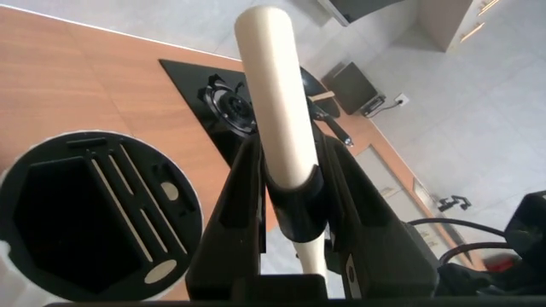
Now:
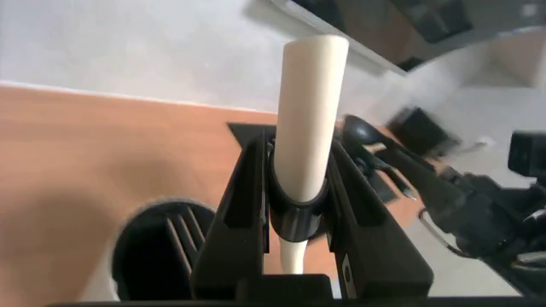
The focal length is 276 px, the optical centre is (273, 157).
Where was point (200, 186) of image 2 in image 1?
[128, 129]
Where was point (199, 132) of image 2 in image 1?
[121, 65]
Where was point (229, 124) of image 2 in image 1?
[160, 61]
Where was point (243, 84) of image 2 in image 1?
[175, 14]
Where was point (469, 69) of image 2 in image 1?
[398, 29]
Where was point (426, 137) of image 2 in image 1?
[356, 93]
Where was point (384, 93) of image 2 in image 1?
[323, 44]
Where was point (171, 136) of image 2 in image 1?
[83, 67]
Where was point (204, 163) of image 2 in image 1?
[130, 102]
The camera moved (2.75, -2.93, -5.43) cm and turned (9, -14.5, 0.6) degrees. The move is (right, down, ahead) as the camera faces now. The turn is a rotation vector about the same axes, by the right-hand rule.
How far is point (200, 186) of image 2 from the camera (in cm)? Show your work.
In image 1: (128, 129)
Lens distortion: small
With the camera's turn undone = (128, 129) rotated by (-9, 14.5, -0.6) degrees = (209, 174)
Disparity in y = 174 - 186 = -12 px
Pixels from centre = 174 - 157 = 17 px
Depth = (focal length * move down - pixels from centre * move ahead) / disparity = (276 * (-2.93) - 17 * (-5.43)) / (-12) = (-808.68 - (-92.31)) / (-12) = -716.37 / (-12) = 59.7 cm
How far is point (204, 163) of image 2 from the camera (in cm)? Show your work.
In image 1: (130, 102)
Lens distortion: small
With the camera's turn undone = (130, 102) rotated by (-9, 14.5, -0.6) degrees = (211, 150)
Disparity in y = 150 - 163 = -13 px
Pixels from centre = 150 - 157 = -7 px
Depth = (focal length * move down - pixels from centre * move ahead) / disparity = (276 * (-2.93) - (-7) * (-5.43)) / (-13) = (-808.68 - 38.01) / (-13) = -846.69 / (-13) = 65.1 cm
